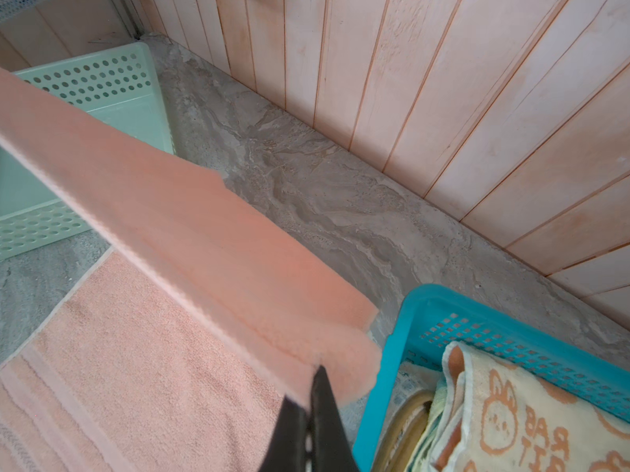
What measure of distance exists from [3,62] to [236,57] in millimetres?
420

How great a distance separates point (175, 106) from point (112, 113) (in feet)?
0.349

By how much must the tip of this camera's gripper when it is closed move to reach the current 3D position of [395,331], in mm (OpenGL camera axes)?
(77, -33, -151)

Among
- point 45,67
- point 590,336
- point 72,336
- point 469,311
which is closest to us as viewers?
point 469,311

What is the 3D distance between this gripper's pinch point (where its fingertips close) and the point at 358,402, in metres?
0.262

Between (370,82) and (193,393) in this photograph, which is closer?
(193,393)

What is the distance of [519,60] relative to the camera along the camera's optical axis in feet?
0.819

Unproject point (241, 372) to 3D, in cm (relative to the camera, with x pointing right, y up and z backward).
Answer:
(-8.9, -15.4, -32.0)

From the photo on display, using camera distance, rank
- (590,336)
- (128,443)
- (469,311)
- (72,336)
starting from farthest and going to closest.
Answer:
(590,336)
(72,336)
(128,443)
(469,311)

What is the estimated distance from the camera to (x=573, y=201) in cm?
30.8

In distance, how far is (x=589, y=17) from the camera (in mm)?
209

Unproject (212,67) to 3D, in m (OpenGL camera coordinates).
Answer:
(-0.207, 0.317, -0.518)

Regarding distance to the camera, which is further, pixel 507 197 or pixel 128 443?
pixel 507 197

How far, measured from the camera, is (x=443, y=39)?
271 mm

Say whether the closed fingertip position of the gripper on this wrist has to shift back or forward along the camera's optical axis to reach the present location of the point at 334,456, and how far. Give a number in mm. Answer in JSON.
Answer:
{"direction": "back", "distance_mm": 35}

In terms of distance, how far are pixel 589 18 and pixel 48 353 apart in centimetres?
62.3

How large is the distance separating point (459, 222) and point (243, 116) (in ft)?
1.327

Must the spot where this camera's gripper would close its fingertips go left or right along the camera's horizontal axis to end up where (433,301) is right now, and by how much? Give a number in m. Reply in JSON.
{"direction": "right", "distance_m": 0.119}

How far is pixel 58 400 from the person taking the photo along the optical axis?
300 millimetres

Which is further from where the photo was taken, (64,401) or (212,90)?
(212,90)

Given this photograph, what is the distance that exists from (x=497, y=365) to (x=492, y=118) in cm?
24.4

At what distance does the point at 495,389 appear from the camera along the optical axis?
0.255m

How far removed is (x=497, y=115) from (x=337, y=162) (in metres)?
0.221

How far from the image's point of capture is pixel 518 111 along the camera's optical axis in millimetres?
279

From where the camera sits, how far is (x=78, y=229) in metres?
0.366

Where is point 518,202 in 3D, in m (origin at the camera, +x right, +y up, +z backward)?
(0.260, 0.040, -0.347)

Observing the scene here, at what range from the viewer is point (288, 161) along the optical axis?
43.9 cm
